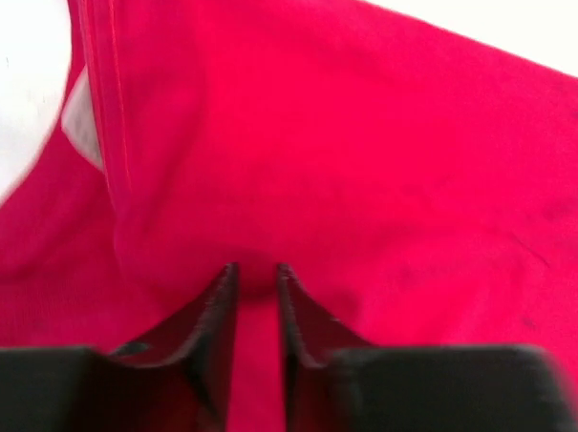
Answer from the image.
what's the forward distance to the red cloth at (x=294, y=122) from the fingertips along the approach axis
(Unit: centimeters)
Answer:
5.4
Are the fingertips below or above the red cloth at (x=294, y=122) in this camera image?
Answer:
below
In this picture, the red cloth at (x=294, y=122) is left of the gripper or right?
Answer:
right
